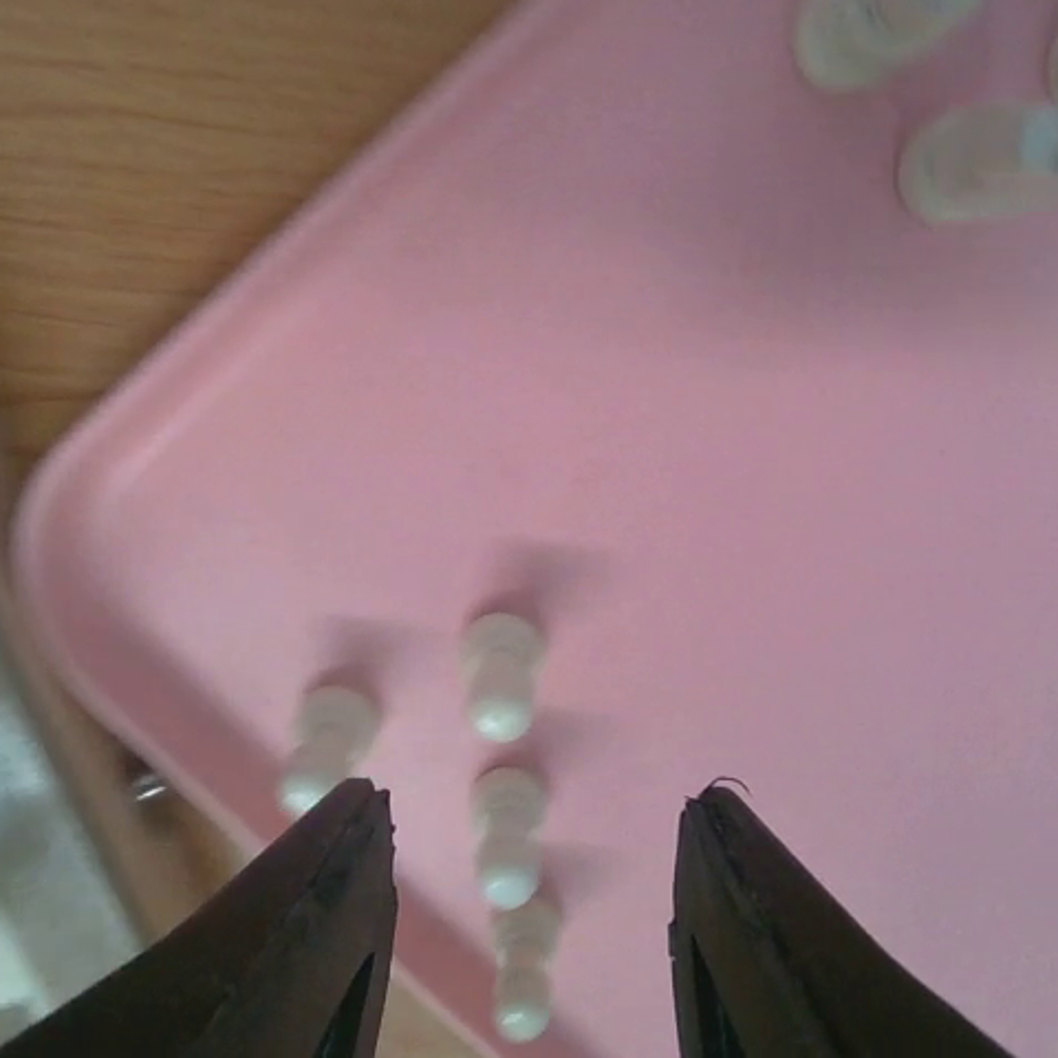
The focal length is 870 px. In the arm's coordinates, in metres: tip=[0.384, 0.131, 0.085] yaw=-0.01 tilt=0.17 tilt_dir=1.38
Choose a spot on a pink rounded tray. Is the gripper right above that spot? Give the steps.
Pink rounded tray: pixel (851, 494)
Where the gripper would land: (533, 597)
Error right in the image ≈ 0.060 m
Error up in the image ≈ 0.021 m
Image right, in the arm's axes = (cos(yaw), sin(yaw)) = (cos(-0.01), sin(-0.01)) = (1.000, -0.010)
Image up, in the arm's axes = (-sin(yaw), cos(yaw)) = (0.010, 1.000)
Move = error right * image right + error up * image up = 0.060 * (1.000, -0.010) + 0.021 * (0.010, 1.000) = (0.060, 0.020) m
Target = tip + move = (0.384, 0.131) + (0.060, 0.020) = (0.444, 0.151) m
Length of the move = sqrt(0.060^2 + 0.020^2) = 0.063 m
Lined up (within 0.02 m)? 0.063 >= 0.02, so no
